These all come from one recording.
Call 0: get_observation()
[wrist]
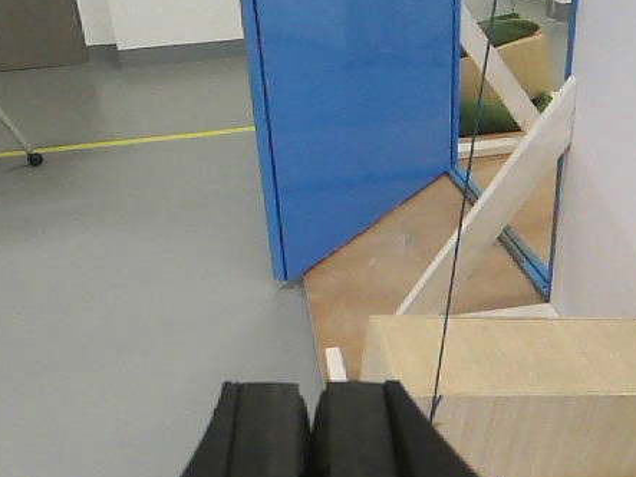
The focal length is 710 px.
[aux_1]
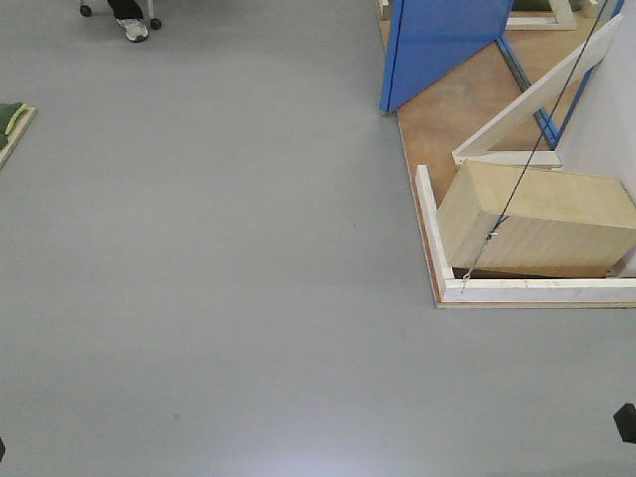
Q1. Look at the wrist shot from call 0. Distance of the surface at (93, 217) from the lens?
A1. 2.50 m

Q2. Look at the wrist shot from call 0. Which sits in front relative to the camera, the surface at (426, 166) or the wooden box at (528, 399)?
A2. The wooden box at (528, 399)

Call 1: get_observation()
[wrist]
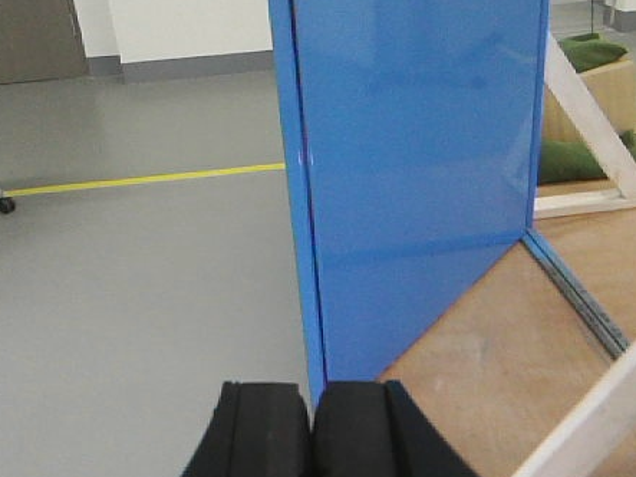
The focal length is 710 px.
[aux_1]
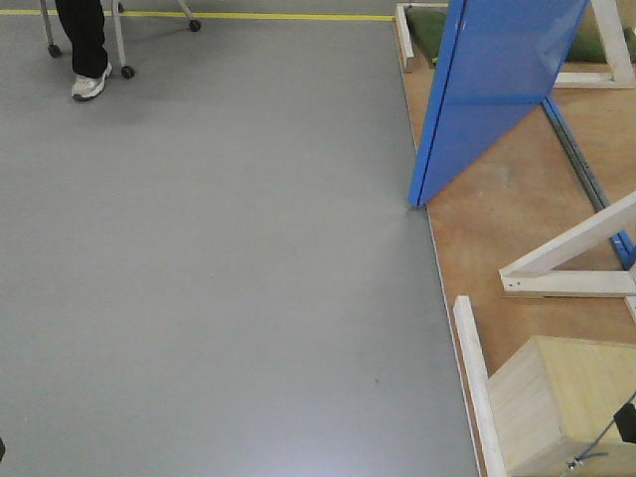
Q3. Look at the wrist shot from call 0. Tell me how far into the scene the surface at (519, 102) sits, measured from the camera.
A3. 2.58 m

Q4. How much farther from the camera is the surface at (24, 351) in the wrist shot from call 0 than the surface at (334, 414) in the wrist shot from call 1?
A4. 1.67 m

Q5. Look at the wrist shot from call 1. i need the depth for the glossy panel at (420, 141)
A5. 1.39 m

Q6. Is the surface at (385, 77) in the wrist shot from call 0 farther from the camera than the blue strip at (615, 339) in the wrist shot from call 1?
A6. Yes

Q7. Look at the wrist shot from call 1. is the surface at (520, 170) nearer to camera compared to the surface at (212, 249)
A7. Yes

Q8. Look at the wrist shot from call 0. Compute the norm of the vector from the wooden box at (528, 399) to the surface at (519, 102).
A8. 1.75 m

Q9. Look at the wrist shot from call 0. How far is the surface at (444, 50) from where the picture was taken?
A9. 2.28 m

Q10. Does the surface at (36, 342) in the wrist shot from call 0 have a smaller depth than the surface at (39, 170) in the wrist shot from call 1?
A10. Yes

